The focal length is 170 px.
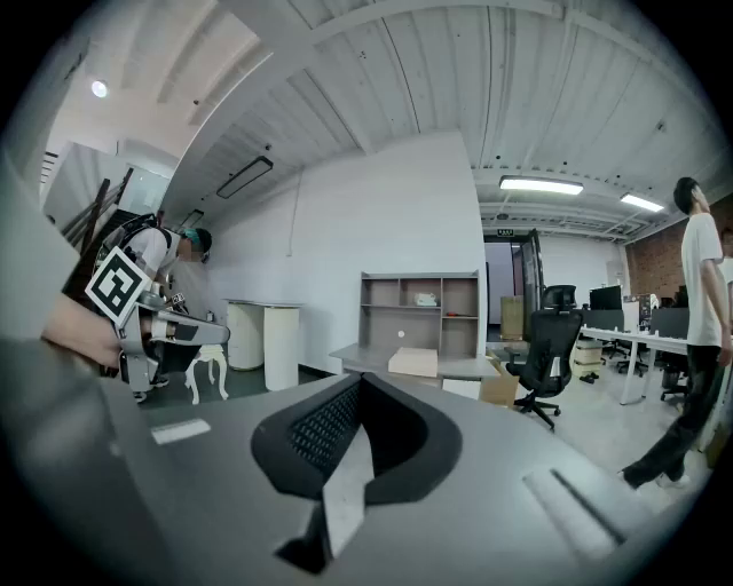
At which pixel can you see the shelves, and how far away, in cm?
(418, 301), 119.7 cm

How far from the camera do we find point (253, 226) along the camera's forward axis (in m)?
2.337

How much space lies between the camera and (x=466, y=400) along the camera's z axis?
7.3cm

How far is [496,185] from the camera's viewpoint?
191.7 cm

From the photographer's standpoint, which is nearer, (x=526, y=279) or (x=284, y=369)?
(x=284, y=369)

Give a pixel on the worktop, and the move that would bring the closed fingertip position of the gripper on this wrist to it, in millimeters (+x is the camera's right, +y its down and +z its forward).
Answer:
[355,357], offset (-56, 379, 949)

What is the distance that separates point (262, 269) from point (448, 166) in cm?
242.8

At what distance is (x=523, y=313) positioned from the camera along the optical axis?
304.1 cm

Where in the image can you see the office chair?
(553, 342)

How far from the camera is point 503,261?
3268 millimetres

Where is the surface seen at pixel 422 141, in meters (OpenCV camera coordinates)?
(0.585, -1.537, 1.423)

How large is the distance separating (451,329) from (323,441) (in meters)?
1.334

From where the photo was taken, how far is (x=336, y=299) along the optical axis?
63.37 inches

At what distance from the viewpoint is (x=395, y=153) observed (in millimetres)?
1521

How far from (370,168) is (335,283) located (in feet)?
4.148

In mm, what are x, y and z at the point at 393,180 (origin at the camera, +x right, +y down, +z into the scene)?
(268, -1054, 1497)

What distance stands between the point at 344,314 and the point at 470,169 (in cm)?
174.9

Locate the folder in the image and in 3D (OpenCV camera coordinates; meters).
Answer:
(416, 359), at (0.271, 0.376, 0.869)

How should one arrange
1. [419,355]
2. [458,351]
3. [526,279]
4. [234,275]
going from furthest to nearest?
[526,279] > [234,275] > [458,351] > [419,355]

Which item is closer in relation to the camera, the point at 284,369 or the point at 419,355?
the point at 419,355

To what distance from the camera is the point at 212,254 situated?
115.96 inches
